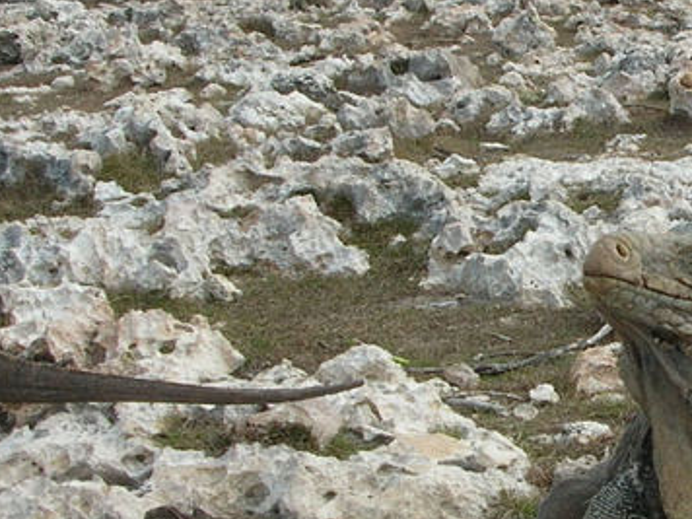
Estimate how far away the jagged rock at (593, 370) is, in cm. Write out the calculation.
Edges: (597, 345), (597, 398)
Physical span ≈ 19.3 cm
Span in the image = 398 - 345 = 53 px
Focal length ≈ 1470 px
Depth = focal length × physical span / span in the image = 1470 × 19.3 / 53 = 535.3 cm
